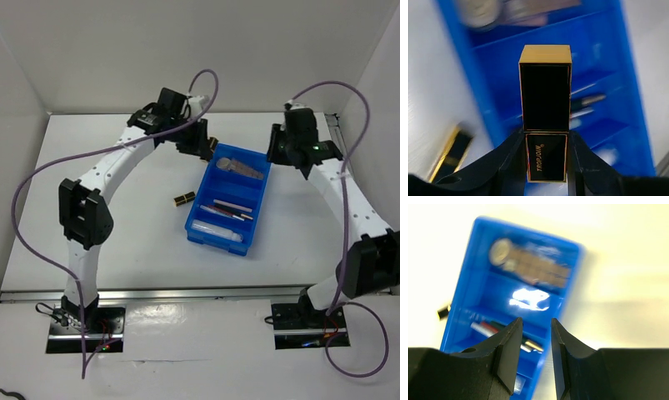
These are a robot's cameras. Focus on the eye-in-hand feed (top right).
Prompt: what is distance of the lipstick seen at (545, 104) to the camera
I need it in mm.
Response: The camera is 123mm from the lipstick seen at (545, 104).

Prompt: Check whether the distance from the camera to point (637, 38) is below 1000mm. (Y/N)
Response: Y

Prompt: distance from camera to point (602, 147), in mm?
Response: Somewhere near 377mm.

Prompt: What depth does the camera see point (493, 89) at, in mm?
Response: Around 325mm.

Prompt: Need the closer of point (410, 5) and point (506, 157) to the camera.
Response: Going with point (506, 157).

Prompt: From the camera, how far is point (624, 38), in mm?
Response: Roughly 308mm from the viewpoint.

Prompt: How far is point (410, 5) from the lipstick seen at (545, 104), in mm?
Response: Close to 239mm.

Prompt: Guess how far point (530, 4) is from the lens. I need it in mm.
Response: About 287mm from the camera.

